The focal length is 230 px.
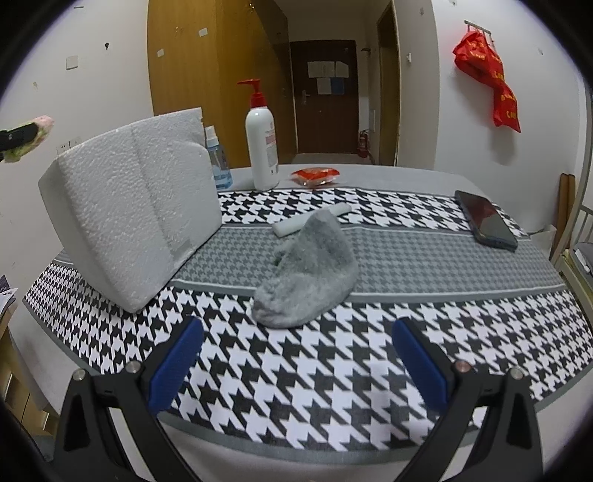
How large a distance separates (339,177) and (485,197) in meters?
0.330

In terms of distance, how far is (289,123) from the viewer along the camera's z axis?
3.038 meters

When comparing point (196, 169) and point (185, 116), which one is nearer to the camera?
point (185, 116)

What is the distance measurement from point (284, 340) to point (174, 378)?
96 millimetres

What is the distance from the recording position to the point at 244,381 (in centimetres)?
13.1

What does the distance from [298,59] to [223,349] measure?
4067mm

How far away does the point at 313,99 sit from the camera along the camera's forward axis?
310.0 cm

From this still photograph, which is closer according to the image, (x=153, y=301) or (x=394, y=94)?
(x=153, y=301)

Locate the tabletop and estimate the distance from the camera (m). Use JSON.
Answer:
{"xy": [334, 363], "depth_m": 0.139}

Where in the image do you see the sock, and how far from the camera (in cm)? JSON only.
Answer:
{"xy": [311, 270], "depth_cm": 19.9}

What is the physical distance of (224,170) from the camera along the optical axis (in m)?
0.413

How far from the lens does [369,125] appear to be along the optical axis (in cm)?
312.5

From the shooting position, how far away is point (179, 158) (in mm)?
200

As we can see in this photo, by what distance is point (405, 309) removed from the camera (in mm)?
169

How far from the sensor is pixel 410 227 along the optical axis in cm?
26.7

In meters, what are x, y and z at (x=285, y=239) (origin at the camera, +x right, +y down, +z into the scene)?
(-0.014, -0.015, 0.264)

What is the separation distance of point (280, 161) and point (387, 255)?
270.1 centimetres

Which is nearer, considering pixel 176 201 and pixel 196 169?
pixel 176 201

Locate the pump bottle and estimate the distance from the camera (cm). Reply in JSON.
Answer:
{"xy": [262, 148], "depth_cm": 34.1}

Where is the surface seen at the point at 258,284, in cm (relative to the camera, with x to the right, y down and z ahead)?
(-3.5, 2.9, 20.7)
